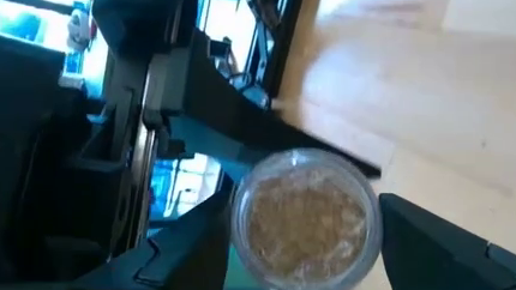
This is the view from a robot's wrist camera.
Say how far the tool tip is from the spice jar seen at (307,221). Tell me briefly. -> 9 mm.
